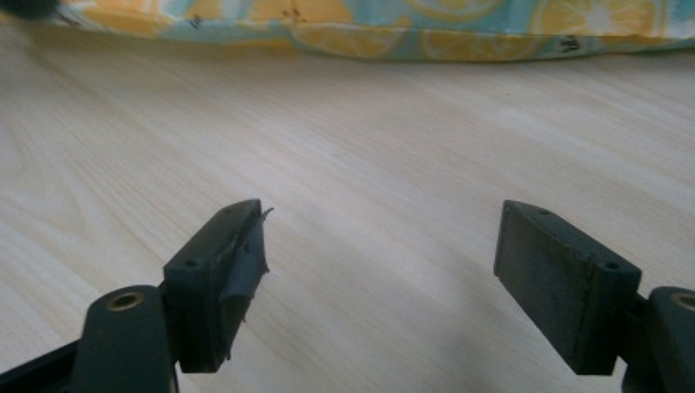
### From this vantage point, how far off is point (581, 121) (mm)? A rough figure will do. Tell me briefly.
148 mm or so.

### Checking: how far is point (587, 143) from my camera right now (mm)? A rough figure will do. Tell me briefly.
Roughly 143 mm.

### From the camera, how far is point (194, 33) (mm)? A rough figure will do. Tell me briefly.
Close to 163 mm.

### Who's farther from the camera here, point (333, 100) or point (548, 354)? Answer in a sentence.
That would be point (333, 100).

### What is the direct line distance between point (566, 25) and point (548, 354) (mm)? A rough figure will do. Tell me briefly.
Roughly 142 mm in a straight line.

### Tell me how far into the scene point (494, 63) sits, measured from the camera. [mm] A rough figure will do. Tell me briefly.
Maybe 167 mm.

### If I'm looking through this camera, how far away is point (566, 25) (mm)? A rough figure will do. Tell me briefly.
Approximately 161 mm.

